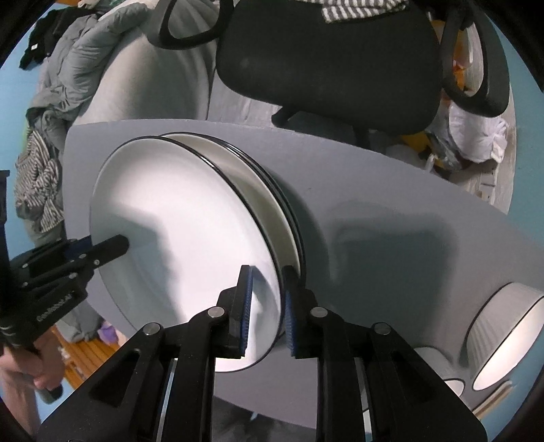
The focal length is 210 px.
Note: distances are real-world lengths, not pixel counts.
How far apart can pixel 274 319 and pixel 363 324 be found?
0.291 feet

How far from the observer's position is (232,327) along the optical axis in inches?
2.76

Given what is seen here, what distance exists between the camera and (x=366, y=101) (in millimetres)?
280

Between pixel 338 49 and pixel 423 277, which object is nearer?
pixel 423 277

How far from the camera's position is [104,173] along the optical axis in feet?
0.390

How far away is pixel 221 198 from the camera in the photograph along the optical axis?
114 mm

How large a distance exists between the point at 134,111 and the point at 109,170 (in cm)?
64.0

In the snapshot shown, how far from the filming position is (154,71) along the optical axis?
1.755 ft

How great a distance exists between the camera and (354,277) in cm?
13.6

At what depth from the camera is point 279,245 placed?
105mm

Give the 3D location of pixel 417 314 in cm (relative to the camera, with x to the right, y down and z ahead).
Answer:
(12.5, 7.7, 12.3)

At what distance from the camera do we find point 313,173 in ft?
0.426

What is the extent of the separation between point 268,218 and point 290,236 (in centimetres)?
1.6

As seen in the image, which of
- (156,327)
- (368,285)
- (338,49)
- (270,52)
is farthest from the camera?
(270,52)

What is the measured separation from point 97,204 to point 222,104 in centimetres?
85.6

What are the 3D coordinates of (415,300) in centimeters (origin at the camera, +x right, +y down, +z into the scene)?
(11.9, 6.3, 12.2)

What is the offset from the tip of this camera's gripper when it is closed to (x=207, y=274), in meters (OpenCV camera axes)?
(-0.042, 0.003, 0.016)

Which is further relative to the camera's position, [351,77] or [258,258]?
[351,77]

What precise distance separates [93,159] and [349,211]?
12.21 inches

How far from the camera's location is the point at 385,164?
113 mm

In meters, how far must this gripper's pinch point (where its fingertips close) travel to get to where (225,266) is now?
0.028

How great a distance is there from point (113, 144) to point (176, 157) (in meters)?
0.157

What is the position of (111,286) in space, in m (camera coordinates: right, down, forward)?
(-0.138, 0.061, 0.146)

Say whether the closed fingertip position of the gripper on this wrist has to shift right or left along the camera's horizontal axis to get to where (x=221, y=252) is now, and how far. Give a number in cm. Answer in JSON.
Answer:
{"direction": "left", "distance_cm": 2.8}

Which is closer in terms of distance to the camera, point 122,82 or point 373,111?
point 373,111

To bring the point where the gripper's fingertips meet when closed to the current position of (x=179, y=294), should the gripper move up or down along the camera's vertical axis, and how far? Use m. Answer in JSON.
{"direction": "down", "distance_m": 0.027}

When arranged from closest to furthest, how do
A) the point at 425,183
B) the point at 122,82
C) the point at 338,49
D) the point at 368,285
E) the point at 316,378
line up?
the point at 425,183, the point at 368,285, the point at 316,378, the point at 338,49, the point at 122,82
